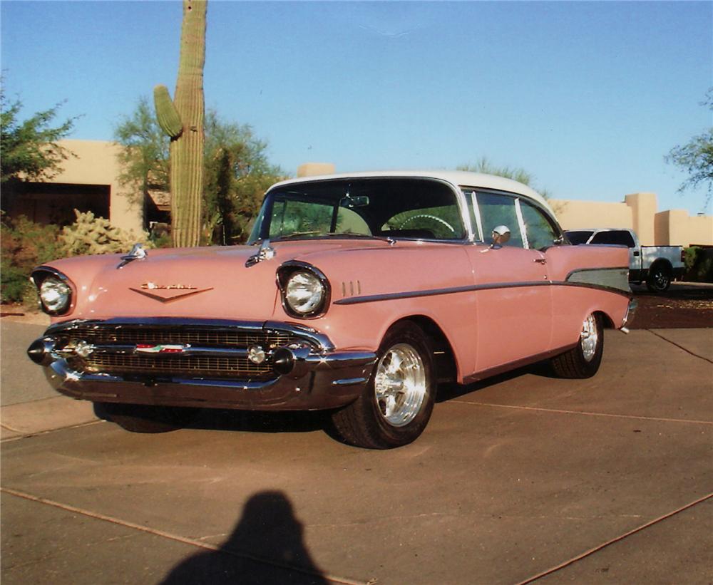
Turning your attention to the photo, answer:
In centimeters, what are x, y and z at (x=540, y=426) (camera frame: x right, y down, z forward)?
(121, 88, 548)

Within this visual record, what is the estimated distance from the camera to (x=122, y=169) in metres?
26.3

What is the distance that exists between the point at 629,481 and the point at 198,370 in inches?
89.3

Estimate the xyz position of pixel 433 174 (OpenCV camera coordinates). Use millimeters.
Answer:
(536, -822, 5816)

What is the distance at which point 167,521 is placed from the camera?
381 centimetres

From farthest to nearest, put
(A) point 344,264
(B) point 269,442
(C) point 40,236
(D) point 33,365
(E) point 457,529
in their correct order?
(C) point 40,236 > (D) point 33,365 > (B) point 269,442 > (A) point 344,264 > (E) point 457,529

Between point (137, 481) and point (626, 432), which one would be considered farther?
point (626, 432)

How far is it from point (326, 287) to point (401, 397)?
108 centimetres

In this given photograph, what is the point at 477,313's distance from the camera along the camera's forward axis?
209 inches

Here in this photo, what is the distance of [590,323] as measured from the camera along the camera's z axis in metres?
7.25

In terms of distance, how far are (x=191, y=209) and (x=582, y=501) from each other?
21.3 feet

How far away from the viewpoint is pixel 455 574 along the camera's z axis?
3.12m

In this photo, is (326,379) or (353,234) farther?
(353,234)

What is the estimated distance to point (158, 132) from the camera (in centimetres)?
2498

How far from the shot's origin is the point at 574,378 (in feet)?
23.9

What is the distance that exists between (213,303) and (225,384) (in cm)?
43

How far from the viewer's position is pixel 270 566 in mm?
3266

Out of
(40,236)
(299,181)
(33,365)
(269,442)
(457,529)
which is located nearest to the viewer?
(457,529)

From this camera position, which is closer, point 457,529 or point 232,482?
point 457,529

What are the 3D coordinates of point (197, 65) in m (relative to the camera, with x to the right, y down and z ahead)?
(-1.83, -2.62, 9.60)

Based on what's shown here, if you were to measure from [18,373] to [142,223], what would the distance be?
64.7 feet

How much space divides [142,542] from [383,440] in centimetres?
156

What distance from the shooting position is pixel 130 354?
4418 mm
